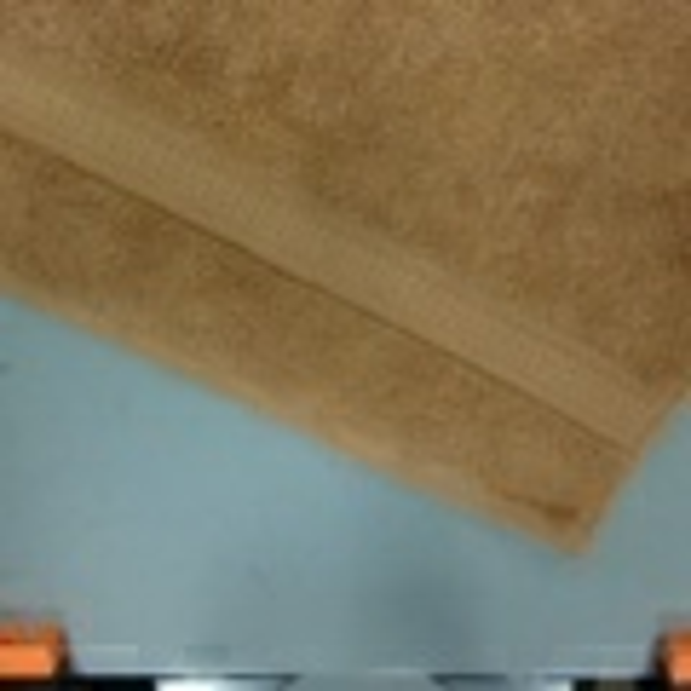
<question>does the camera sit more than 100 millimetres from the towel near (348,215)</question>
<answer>Yes</answer>
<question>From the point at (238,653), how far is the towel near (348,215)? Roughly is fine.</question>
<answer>202 millimetres</answer>
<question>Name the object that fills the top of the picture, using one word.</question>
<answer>Towel</answer>
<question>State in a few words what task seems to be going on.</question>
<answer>Handling or folding a towel</answer>
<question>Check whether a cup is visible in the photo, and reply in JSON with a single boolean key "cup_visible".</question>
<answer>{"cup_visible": false}</answer>
